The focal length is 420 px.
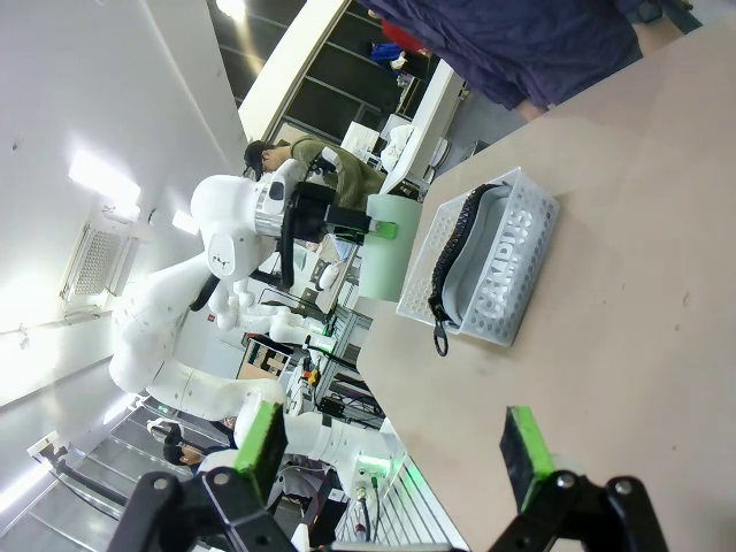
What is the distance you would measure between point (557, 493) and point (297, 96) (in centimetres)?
599.7

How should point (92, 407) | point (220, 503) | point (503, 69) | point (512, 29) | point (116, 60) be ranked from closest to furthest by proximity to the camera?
1. point (220, 503)
2. point (512, 29)
3. point (503, 69)
4. point (116, 60)
5. point (92, 407)

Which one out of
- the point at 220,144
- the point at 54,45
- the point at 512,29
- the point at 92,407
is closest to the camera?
the point at 512,29

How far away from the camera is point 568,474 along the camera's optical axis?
0.106 meters

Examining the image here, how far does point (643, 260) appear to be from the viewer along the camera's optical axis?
0.306 meters

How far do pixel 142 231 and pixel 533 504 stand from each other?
3.410 m

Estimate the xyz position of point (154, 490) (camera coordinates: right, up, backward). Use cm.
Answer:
(-6.1, -5.9, -9.9)

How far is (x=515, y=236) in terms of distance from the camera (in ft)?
1.512

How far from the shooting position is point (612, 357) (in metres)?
0.303

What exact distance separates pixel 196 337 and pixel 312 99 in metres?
3.524

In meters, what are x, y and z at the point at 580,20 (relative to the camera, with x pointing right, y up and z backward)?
(0.291, 0.364, -0.441)

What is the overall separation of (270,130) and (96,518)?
4918mm

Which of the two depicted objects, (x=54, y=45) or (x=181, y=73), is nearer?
(x=54, y=45)

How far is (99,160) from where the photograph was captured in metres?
2.074

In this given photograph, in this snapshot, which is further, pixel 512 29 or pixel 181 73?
pixel 181 73

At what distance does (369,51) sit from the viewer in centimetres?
536.9

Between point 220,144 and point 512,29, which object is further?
point 220,144

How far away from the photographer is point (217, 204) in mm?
624

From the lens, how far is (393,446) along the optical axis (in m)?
0.955

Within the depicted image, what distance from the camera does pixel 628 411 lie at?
261mm

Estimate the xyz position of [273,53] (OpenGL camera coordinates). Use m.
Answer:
(-1.317, 3.175, -5.038)

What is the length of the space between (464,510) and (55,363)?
2.931m

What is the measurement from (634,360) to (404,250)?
391 millimetres
